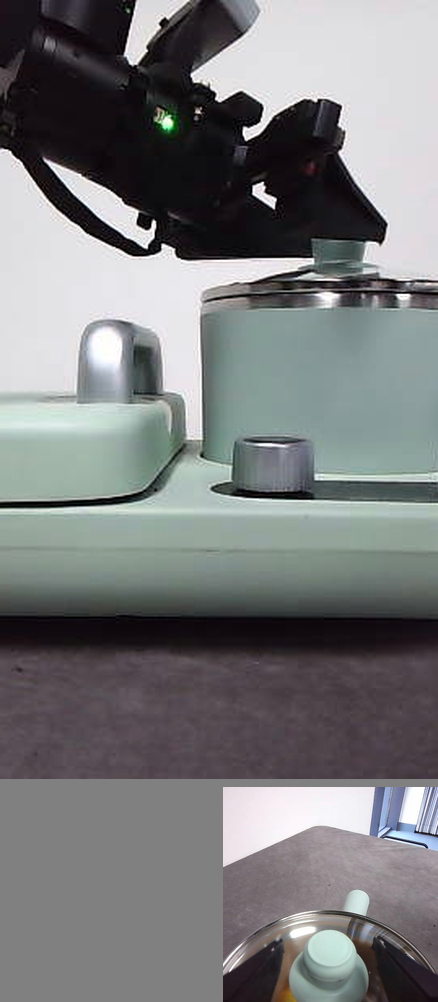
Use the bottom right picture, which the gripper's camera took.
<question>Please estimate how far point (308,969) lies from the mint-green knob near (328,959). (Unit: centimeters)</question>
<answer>1.3 centimeters</answer>
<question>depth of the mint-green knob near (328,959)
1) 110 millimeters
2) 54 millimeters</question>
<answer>1</answer>
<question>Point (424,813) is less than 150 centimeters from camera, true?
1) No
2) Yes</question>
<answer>1</answer>
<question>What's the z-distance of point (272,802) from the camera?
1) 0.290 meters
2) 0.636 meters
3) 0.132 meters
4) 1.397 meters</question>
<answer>2</answer>
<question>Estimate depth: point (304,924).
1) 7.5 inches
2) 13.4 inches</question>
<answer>1</answer>
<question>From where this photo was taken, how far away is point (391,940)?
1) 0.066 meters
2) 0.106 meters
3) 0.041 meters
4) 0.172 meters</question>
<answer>4</answer>
